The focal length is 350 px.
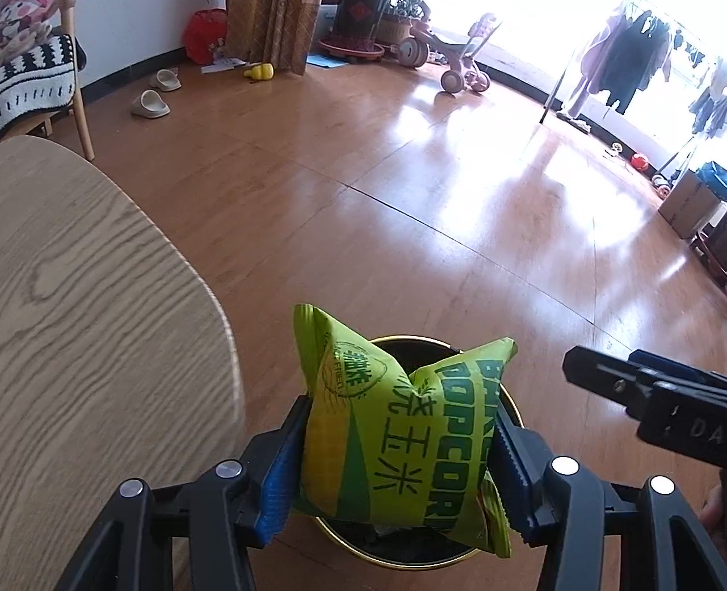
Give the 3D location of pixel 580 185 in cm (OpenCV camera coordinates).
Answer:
(106.4, -56.7, 142.6)

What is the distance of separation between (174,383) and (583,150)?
8.262ft

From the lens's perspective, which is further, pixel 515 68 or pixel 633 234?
pixel 515 68

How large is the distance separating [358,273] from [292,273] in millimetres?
145

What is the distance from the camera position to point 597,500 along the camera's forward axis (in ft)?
0.171

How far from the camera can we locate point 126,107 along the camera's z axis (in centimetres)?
115.2

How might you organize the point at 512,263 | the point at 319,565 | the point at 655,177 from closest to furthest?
the point at 319,565
the point at 512,263
the point at 655,177

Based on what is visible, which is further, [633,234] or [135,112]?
[633,234]

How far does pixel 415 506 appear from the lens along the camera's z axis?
83mm

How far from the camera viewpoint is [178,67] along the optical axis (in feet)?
4.956

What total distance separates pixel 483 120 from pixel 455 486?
1922 mm

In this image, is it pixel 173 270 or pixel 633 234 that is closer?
pixel 173 270

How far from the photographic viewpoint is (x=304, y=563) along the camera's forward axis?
0.402 m

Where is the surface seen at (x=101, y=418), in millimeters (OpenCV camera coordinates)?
(-105, 46, 103)

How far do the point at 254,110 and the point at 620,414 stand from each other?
5.205 feet

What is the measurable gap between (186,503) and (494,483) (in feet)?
0.283

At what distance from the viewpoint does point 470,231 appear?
3.131ft

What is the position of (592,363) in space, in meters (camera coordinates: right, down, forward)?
(0.103, 0.030, 0.130)

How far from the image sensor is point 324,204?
89.9 centimetres

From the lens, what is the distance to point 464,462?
0.272 ft

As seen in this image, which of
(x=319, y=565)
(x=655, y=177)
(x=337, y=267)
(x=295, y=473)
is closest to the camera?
(x=295, y=473)

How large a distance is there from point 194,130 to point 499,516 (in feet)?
4.411

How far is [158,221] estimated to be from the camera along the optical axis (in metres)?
0.764
